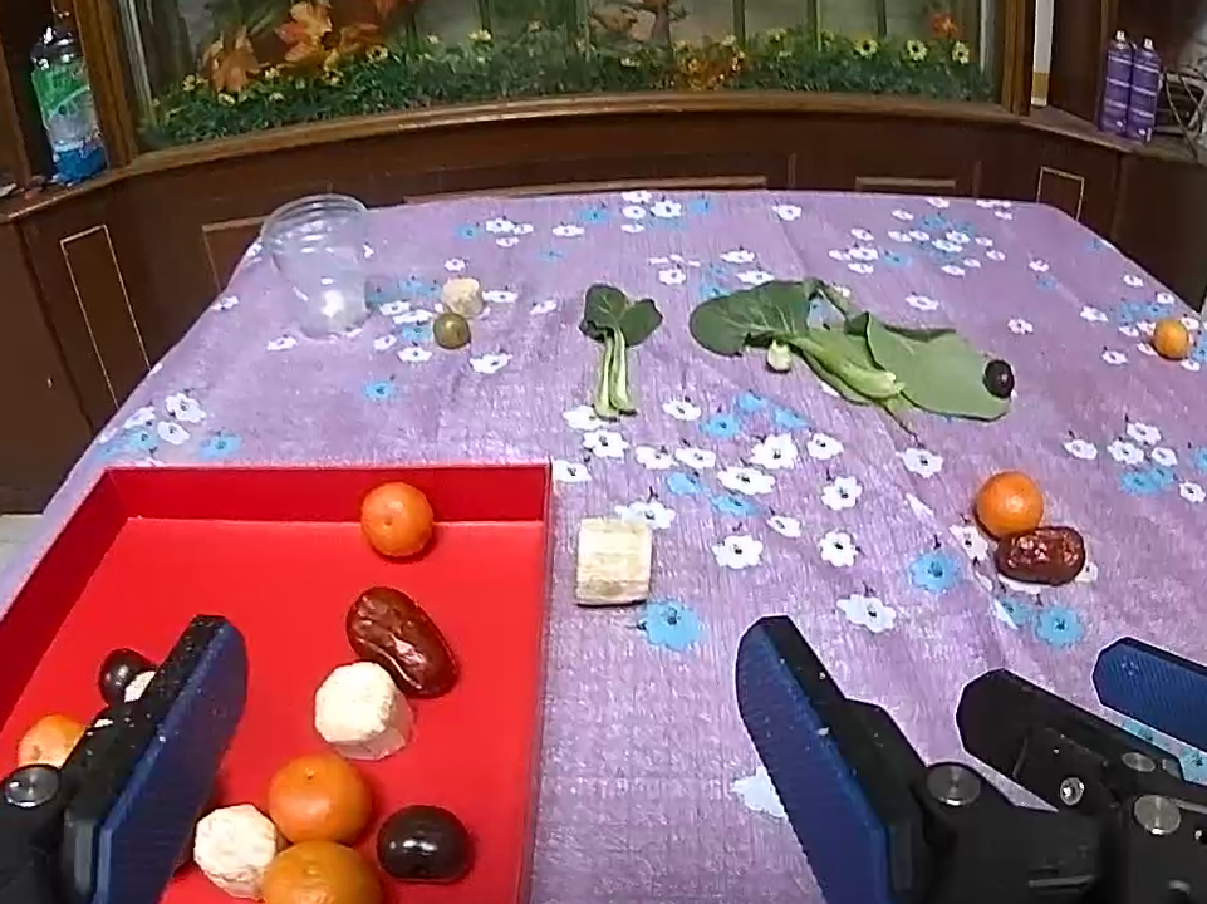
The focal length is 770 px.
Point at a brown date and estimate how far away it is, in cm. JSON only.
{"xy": [387, 628], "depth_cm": 27.6}
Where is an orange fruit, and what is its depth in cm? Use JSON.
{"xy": [324, 894], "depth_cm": 18.6}
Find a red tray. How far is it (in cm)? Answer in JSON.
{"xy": [261, 549], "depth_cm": 35.7}
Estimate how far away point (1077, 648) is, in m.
0.248
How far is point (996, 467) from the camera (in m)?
0.351
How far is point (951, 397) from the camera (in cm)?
40.7
